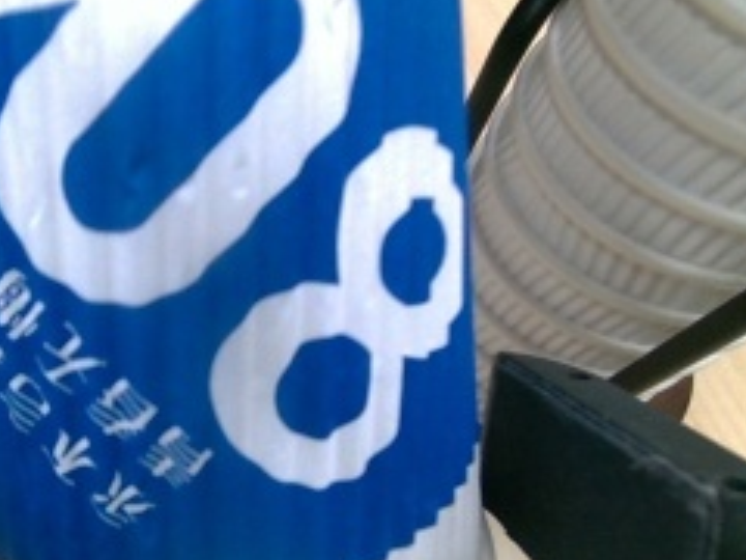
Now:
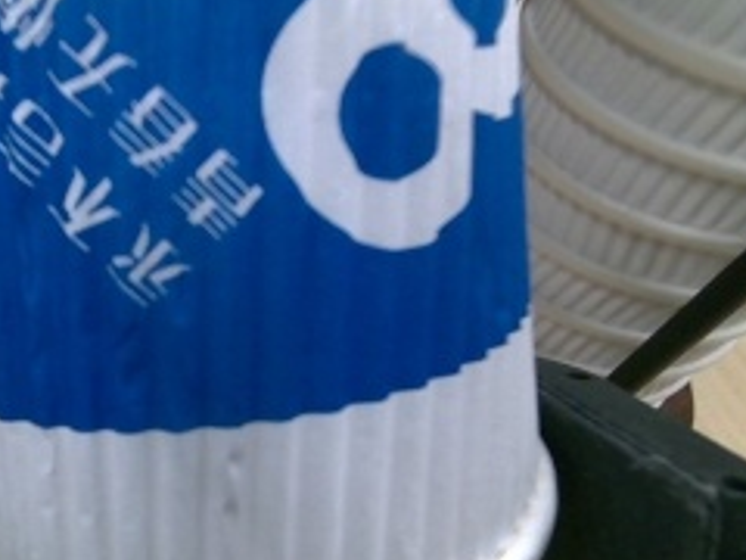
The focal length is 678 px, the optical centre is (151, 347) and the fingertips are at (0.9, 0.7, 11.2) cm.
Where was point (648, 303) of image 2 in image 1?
[646, 322]
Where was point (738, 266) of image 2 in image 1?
[740, 301]
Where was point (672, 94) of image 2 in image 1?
[682, 148]
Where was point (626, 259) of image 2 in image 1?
[628, 284]
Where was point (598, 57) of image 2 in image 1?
[616, 100]
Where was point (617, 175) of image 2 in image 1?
[625, 211]
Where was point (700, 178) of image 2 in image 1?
[702, 225]
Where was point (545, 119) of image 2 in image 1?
[560, 149]
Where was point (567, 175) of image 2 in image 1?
[580, 207]
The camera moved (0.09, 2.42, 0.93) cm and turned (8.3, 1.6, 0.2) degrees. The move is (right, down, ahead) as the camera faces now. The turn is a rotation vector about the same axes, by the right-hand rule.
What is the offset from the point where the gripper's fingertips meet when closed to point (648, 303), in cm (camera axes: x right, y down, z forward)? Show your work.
In image 1: (646, 322)
Lens distortion: small
Without the rotation = (646, 322) rotated by (-8.3, -1.6, -0.2) degrees = (620, 418)
Shift in y = 418 − 303 = 115 px
Pixels from centre = 418 − 347 = 71 px
Depth = (focal length × move down − pixels from centre × move ahead) ÷ shift = (678 × 2.42 − 71 × 0.93) ÷ 115 = (1640.76 − 66.03) ÷ 115 = 1574.73 ÷ 115 = 13.7 cm
Right of the camera ≈ 10.2 cm
Down from the camera ≈ -0.9 cm
Offset = (right, down, depth) − fingertips = (10.2, -0.9, 13.7) − (0.9, 0.7, 11.2) = (9.3, -1.6, 2.5) cm
Would the fingertips close on that exact spot? no
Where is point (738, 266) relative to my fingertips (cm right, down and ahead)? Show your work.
In image 1: (740, 301)
Lens distortion: small
Without the rotation = (740, 301) rotated by (-8.3, -1.6, -0.2) degrees = (708, 397)
Shift in y = 397 − 266 = 131 px
Pixels from centre = 397 − 347 = 50 px
Depth = (focal length × move down − pixels from centre × move ahead) ÷ shift = (678 × 2.42 − 50 × 0.93) ÷ 131 = (1640.76 − 46.5) ÷ 131 = 1594.26 ÷ 131 = 12.2 cm
Right of the camera = (x − centre x) × depth ÷ focal length = (738 − 151) × 12.2 ÷ 678 = 10.6 cm
Down from the camera = (y − centre y) × depth ÷ focal length = (266 − 347) × 12.2 ÷ 678 = -1.5 cm
Offset = (right, down, depth) − fingertips = (10.6, -1.5, 12.2) − (0.9, 0.7, 11.2) = (9.7, -2.2, 1.0) cm
Would the fingertips close on that exact spot? no
